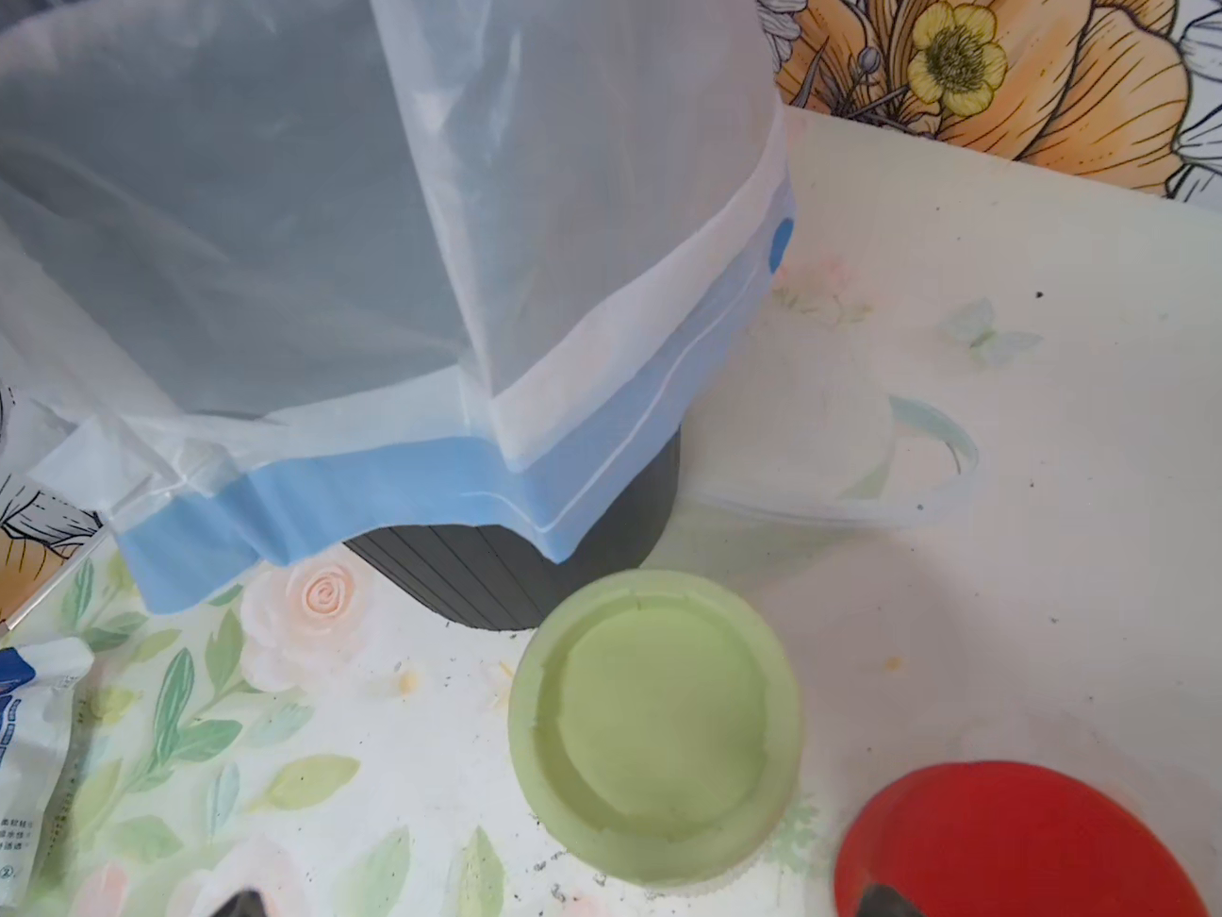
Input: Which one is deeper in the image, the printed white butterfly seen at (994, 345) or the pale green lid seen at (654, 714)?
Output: The printed white butterfly
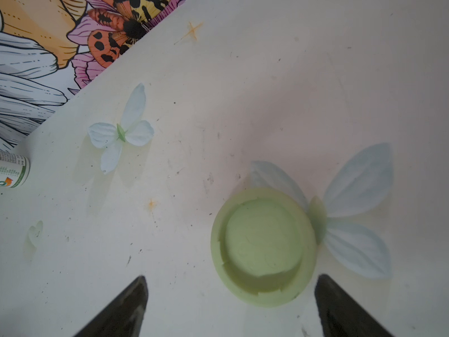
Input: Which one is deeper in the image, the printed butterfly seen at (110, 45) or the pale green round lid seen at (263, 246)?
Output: The printed butterfly
